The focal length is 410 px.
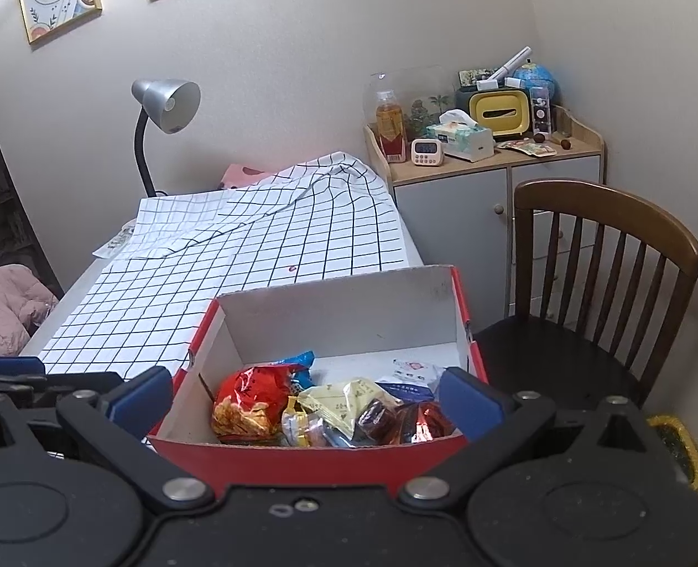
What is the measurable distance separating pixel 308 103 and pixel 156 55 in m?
0.486

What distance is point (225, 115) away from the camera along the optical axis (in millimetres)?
1109

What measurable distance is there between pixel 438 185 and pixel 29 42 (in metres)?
1.344

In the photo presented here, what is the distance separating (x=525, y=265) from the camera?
906 mm

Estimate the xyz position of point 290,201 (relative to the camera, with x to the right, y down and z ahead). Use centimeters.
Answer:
(-13.9, -19.7, 96.5)

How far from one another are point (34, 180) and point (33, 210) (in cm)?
12.4

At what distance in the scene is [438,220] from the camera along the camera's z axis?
0.955 m

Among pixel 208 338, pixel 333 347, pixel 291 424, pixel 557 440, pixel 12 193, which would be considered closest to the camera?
pixel 557 440

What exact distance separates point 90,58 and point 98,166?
36.5 centimetres

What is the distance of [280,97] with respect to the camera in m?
1.095

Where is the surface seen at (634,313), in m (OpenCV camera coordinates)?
(0.625, 0.068, 0.741)

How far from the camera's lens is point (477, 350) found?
323 millimetres

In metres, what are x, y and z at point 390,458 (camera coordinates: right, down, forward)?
(0.031, 0.121, 0.268)

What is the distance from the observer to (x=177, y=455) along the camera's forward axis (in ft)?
0.998

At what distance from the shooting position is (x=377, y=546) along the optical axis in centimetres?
4.7

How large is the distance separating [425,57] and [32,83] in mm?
1270

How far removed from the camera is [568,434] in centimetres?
7.9

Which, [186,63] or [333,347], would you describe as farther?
[186,63]

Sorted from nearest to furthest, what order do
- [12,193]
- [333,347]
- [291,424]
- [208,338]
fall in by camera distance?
1. [291,424]
2. [208,338]
3. [333,347]
4. [12,193]

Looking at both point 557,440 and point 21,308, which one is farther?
point 21,308

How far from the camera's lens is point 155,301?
705mm

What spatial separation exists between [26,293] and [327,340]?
46.15 inches

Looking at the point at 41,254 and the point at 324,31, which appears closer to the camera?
the point at 324,31
